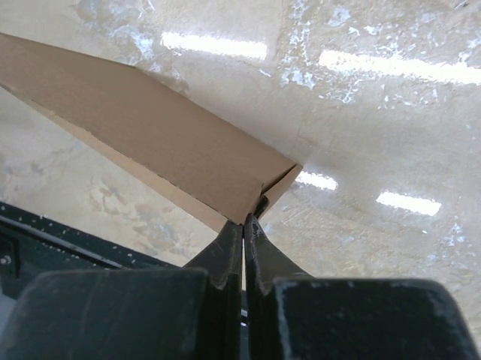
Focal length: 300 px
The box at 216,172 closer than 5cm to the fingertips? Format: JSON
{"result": true}

